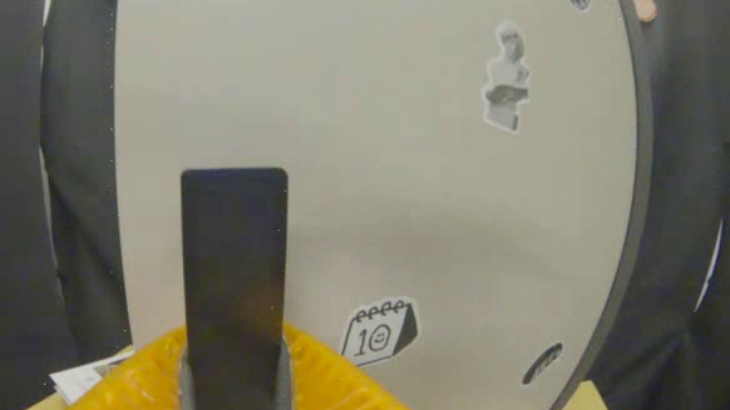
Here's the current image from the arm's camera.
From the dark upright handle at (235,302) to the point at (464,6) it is 8.3 inches.
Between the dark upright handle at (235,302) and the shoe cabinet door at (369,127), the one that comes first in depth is the dark upright handle.
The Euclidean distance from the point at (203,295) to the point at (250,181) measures 1.8 inches.
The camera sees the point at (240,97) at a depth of 6.2 inches.
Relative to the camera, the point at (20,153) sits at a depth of 29.6 inches.
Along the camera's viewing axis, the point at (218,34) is 5.8 inches out.
